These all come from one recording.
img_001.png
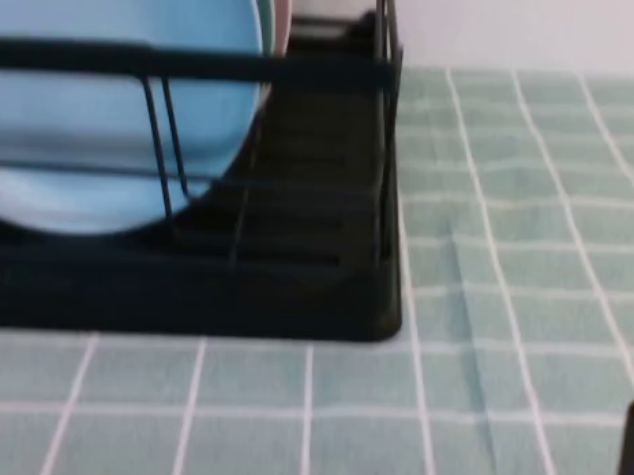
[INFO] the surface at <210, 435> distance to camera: 328mm
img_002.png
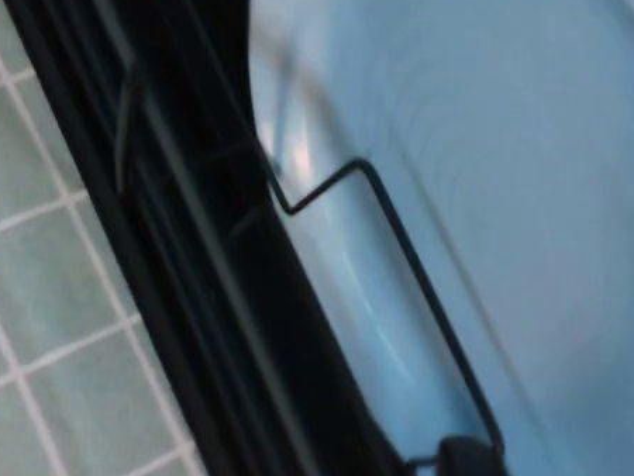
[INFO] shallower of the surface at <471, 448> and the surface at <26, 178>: the surface at <471, 448>
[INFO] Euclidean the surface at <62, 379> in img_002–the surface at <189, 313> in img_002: 53mm
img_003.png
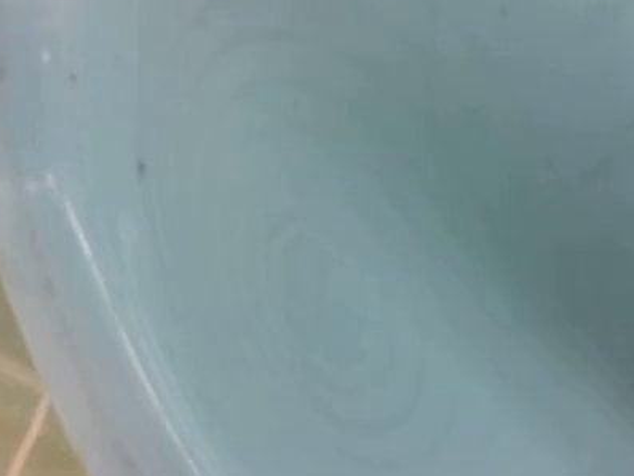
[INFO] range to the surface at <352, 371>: 180mm
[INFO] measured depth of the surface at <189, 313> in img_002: 291mm
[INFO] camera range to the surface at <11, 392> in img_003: 312mm
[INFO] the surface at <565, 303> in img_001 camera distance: 394mm
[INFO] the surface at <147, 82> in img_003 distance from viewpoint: 184mm
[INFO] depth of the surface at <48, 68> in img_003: 193mm
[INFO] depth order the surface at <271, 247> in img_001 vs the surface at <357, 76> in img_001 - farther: the surface at <271, 247> in img_001
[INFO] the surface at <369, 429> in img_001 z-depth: 331mm
